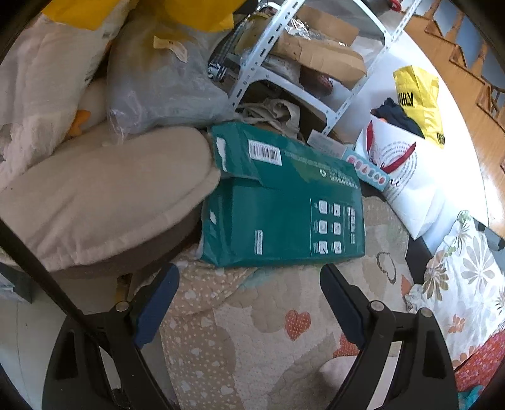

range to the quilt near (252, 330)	20.3 centimeters
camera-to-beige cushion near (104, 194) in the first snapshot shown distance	13.0 centimeters
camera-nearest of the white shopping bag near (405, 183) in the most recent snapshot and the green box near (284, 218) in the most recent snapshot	The green box
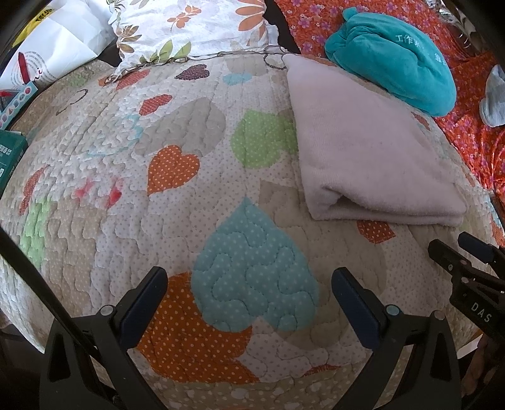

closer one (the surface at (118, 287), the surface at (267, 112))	The surface at (118, 287)
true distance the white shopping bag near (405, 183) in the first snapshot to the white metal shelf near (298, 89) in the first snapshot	45.9 centimeters
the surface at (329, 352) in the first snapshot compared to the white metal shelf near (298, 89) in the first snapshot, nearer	The surface at (329, 352) in the first snapshot
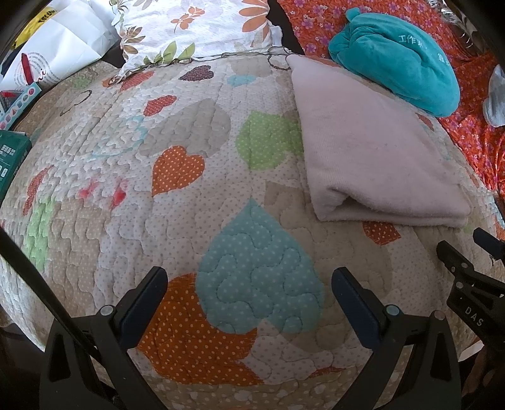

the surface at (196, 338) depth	10.0 centimeters
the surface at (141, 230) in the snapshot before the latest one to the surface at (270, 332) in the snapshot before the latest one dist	12.0 centimeters
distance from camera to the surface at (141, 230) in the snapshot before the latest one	13.5 centimeters
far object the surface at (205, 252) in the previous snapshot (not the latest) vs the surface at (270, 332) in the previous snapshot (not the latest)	The surface at (205, 252) in the previous snapshot (not the latest)
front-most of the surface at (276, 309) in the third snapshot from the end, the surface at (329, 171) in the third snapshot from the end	The surface at (276, 309) in the third snapshot from the end
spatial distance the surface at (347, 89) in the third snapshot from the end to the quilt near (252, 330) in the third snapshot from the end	80.0 centimeters
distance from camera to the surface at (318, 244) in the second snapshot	13.1 centimeters
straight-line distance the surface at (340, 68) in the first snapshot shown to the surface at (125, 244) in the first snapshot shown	68.0 centimeters
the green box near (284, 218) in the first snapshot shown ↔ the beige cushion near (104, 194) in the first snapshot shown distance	22.5 centimeters
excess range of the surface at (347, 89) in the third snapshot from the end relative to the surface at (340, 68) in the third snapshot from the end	13.4 centimeters
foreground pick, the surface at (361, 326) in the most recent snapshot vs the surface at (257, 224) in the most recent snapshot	The surface at (361, 326) in the most recent snapshot
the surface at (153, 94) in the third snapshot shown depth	27.1 centimeters
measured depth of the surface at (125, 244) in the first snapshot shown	13.7 centimeters
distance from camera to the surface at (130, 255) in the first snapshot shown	15.5 centimeters
